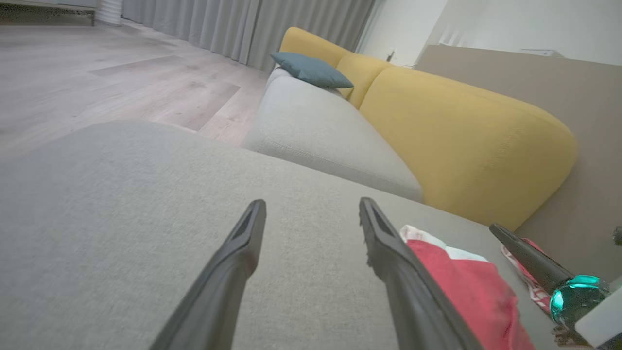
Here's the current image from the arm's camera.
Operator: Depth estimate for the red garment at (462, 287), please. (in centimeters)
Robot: 24.2 cm
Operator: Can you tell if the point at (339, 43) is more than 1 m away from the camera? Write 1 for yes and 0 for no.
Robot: 1
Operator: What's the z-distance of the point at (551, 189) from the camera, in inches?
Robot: 26.6 in
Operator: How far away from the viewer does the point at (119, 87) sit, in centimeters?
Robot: 127.7 cm
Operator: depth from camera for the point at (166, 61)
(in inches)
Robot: 79.3 in
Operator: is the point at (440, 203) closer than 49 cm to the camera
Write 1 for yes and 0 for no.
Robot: 0
